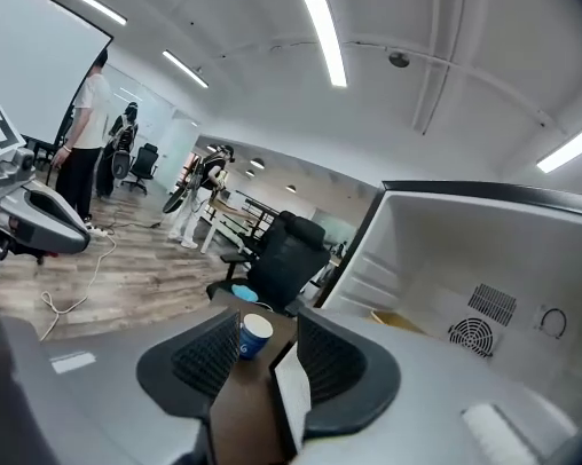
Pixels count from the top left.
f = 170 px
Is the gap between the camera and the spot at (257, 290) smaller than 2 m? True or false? True.
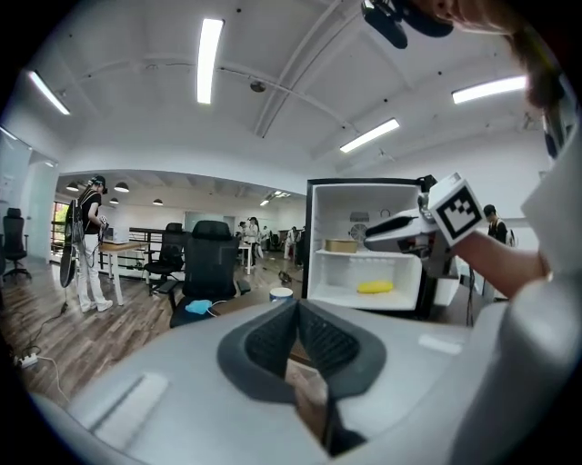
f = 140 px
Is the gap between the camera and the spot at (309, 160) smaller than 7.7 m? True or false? True.
